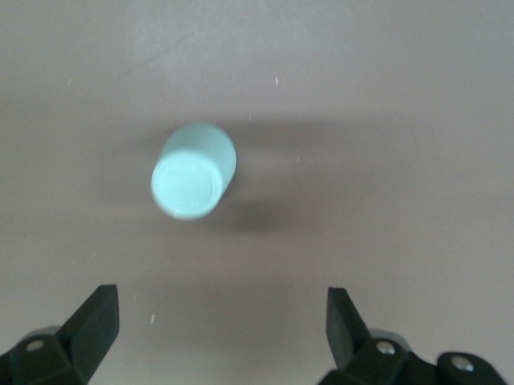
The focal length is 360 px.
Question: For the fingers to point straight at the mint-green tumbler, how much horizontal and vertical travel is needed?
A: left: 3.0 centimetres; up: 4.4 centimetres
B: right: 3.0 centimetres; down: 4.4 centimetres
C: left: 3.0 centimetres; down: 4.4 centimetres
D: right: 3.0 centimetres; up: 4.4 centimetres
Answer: A

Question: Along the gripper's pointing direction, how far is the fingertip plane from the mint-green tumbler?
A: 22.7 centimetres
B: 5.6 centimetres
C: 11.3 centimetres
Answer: C

